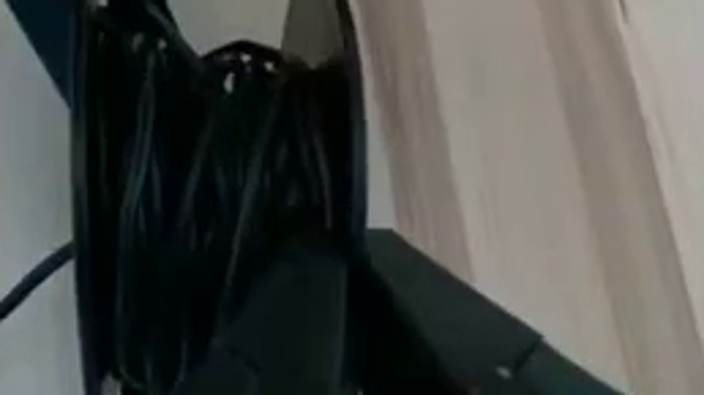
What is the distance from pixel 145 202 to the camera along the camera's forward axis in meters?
0.12

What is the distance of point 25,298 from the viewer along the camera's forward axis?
147 mm

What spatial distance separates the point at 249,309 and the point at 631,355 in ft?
0.37

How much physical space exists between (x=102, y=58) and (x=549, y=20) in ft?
0.34

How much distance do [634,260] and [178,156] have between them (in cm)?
10.1

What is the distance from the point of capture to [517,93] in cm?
18.2

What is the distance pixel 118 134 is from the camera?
0.12 meters

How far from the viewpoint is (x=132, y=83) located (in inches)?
4.82

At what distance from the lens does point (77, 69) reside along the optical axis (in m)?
0.12

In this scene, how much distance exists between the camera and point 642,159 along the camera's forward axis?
0.610ft

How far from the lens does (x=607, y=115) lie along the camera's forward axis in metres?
0.19

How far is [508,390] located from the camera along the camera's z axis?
6.8cm

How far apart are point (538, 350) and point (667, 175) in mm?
122

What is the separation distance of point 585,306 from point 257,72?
8.7 cm

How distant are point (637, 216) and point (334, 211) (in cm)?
9.4

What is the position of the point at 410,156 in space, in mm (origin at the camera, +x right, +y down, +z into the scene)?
(11, -8, 173)

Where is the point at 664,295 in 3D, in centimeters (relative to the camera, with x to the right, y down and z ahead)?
(6.0, 1.8, 17.9)

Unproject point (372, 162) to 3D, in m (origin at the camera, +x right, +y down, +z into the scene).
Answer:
(0.003, -0.007, 0.170)
